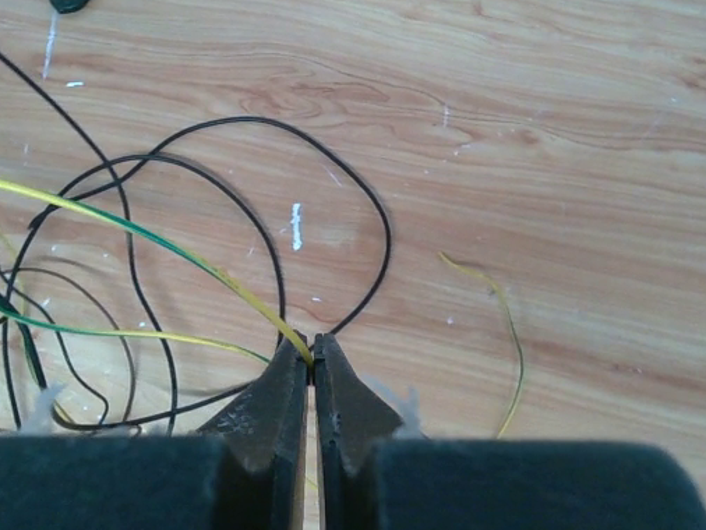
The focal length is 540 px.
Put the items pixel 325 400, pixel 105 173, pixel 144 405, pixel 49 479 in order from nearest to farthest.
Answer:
pixel 49 479 < pixel 325 400 < pixel 144 405 < pixel 105 173

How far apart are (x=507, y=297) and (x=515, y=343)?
24 millimetres

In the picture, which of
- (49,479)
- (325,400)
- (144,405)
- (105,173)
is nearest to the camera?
(49,479)

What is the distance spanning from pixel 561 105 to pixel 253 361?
0.718 ft

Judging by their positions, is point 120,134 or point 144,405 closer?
point 144,405

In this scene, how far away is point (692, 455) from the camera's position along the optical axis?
0.892 feet

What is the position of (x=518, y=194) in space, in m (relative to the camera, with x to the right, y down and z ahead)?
(0.088, -0.038, 0.297)

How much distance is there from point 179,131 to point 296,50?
8.2 cm

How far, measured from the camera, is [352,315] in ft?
0.923

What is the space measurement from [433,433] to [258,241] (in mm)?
133

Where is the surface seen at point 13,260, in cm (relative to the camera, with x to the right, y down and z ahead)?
(-18.6, -0.3, 28.3)

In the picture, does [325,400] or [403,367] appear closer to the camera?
[325,400]

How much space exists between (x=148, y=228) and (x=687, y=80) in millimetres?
308

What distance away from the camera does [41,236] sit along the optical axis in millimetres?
286

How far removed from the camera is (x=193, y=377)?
0.273m

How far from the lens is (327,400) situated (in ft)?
0.314

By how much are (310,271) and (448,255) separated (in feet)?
0.240

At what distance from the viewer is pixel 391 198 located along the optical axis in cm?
29.5

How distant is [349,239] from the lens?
0.952 ft

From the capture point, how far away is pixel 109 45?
31.0 centimetres

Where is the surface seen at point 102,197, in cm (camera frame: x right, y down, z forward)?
(-13.9, -3.8, 29.2)

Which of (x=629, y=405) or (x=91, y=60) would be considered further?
(x=91, y=60)

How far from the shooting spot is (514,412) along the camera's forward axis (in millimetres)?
274
